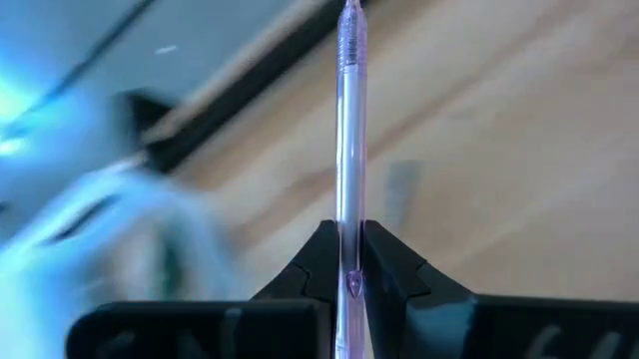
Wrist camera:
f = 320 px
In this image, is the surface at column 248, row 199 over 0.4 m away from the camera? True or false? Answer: False
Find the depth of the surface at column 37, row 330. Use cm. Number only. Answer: 23.0
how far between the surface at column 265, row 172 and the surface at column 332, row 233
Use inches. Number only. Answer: 6.4
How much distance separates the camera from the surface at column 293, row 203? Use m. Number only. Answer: 0.238
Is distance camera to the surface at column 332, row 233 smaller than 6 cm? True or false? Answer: False
